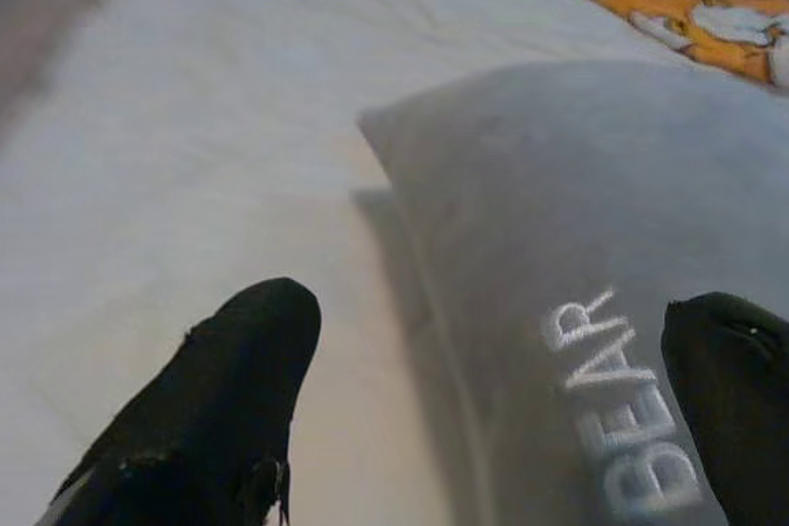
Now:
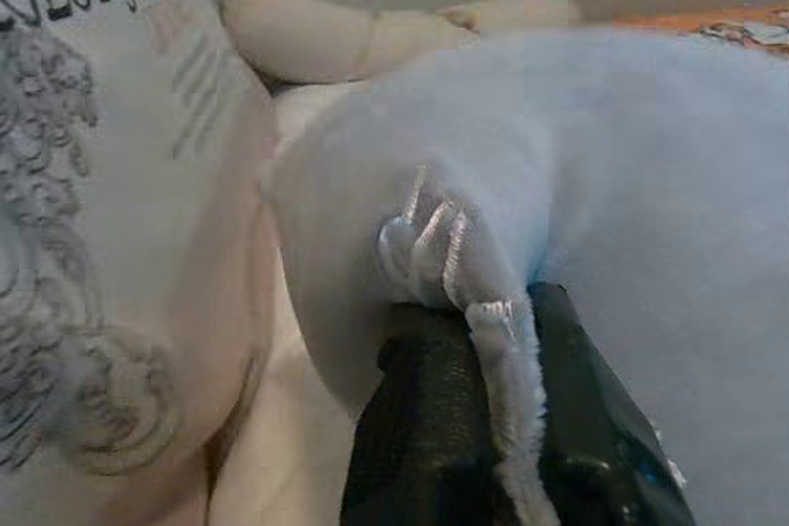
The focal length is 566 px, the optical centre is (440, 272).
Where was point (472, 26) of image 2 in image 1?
out of view
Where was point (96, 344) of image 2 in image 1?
out of view
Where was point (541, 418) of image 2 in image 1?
moved
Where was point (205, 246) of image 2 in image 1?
out of view
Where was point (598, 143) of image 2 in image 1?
out of view
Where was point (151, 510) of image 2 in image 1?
out of view
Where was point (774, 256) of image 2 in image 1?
out of view
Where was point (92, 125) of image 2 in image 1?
out of view
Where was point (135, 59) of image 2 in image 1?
out of view
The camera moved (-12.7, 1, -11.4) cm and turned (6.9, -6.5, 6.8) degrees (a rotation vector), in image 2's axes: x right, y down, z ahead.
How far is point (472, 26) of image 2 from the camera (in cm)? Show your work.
Same point in image 1: out of view, so can't triangulate
Estimated depth ≈ 111.2 cm
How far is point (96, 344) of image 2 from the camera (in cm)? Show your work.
Same point in image 1: out of view, so can't triangulate
Estimated depth ≈ 26.5 cm
